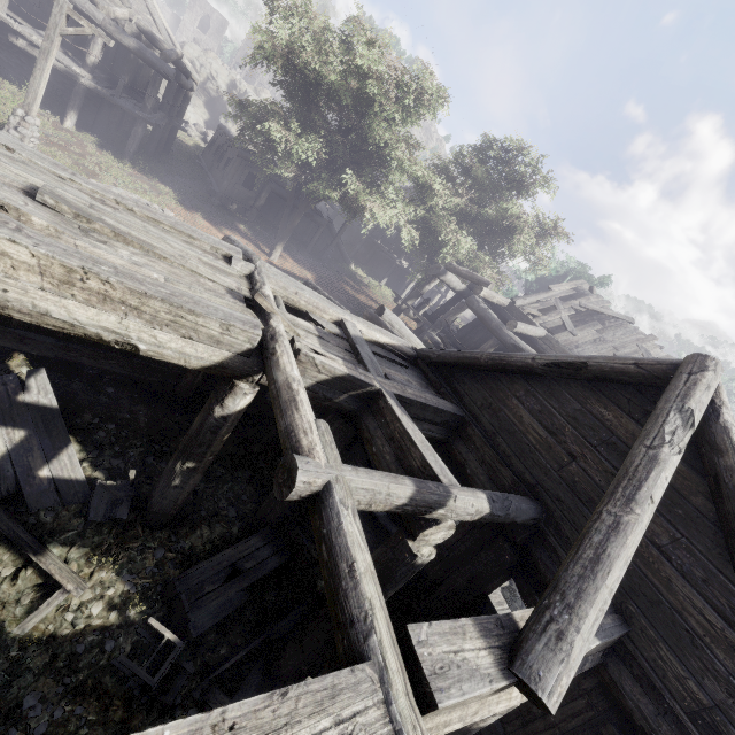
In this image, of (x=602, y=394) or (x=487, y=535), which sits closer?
(x=602, y=394)

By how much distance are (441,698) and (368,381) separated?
4.04 m

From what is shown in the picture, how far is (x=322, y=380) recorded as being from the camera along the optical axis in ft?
18.6

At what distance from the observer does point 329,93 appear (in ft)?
54.3

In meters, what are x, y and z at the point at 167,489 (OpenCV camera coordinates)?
(-3.26, 1.99, 5.98)

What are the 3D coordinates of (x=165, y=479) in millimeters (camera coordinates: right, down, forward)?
(-3261, 1811, 5945)

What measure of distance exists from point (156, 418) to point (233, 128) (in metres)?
38.8

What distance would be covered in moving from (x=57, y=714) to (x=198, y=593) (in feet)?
6.21

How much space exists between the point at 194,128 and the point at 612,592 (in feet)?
139

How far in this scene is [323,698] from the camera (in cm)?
204

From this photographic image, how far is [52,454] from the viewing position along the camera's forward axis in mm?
5871

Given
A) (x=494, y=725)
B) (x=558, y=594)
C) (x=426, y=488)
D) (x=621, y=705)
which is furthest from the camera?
(x=494, y=725)

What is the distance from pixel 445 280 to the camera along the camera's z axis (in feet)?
55.6

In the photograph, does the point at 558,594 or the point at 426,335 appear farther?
the point at 426,335

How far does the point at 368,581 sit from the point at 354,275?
28.5 meters

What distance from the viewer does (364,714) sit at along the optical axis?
210cm

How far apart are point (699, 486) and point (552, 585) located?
3035mm

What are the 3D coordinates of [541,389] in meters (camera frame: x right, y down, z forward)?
(3.21, 0.41, 6.79)

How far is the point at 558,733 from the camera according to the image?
17.3ft

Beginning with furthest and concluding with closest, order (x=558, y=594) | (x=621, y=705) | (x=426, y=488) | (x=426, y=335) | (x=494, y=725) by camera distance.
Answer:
(x=426, y=335) > (x=494, y=725) > (x=621, y=705) > (x=426, y=488) > (x=558, y=594)

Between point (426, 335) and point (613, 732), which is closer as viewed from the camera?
point (613, 732)

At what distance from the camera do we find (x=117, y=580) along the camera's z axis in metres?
5.67

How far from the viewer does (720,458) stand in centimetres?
461
